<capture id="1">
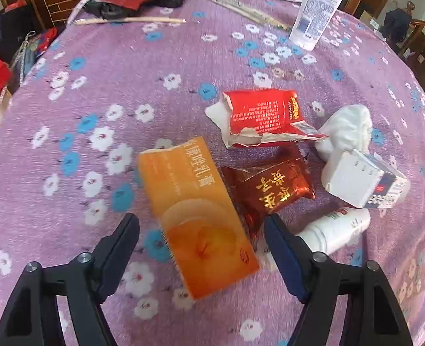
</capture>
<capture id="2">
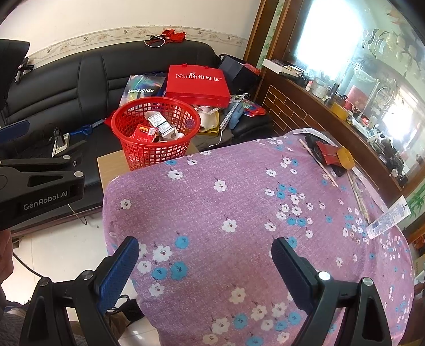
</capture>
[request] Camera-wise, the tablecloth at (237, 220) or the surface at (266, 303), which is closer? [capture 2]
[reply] surface at (266, 303)
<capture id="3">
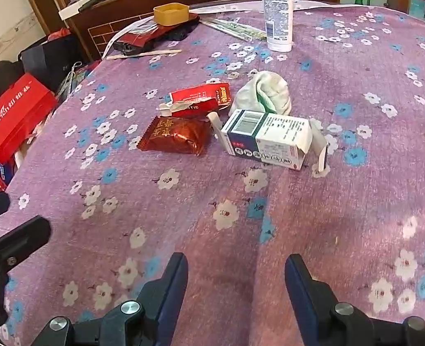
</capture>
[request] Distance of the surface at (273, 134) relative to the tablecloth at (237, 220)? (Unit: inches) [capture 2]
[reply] 41.2
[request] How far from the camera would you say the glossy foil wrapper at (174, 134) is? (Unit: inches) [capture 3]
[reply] 10.2
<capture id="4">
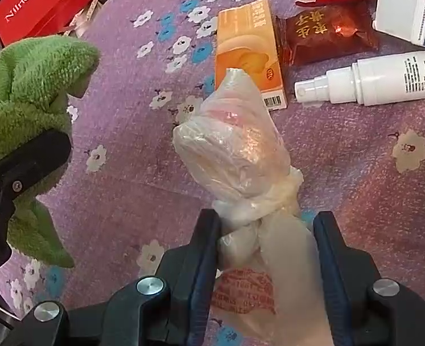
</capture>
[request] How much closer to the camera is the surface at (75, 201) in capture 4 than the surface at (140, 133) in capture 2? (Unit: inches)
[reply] 4.0
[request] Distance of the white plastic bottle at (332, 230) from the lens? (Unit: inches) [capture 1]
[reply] 4.8
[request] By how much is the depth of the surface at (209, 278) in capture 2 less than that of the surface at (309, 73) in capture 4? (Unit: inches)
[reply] 1.2
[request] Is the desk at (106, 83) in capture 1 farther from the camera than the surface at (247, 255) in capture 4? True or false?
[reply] true
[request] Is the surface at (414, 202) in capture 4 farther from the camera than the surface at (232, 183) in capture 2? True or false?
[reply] false
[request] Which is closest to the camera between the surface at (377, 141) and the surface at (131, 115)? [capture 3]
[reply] surface at (377, 141)
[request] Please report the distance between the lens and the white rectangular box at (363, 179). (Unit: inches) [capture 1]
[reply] 4.5
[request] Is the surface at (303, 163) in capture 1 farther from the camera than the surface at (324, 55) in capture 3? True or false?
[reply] false
